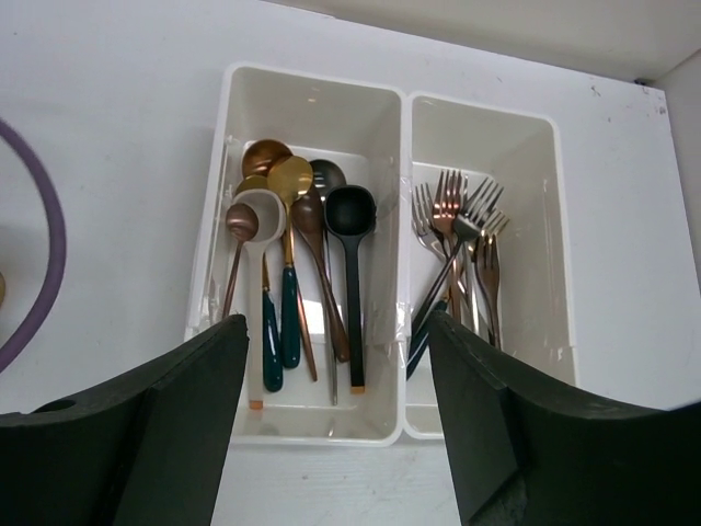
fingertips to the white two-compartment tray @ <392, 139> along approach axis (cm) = 22
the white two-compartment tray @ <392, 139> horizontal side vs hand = right
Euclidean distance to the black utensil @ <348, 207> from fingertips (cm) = 24
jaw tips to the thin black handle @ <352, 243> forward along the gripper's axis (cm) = 17
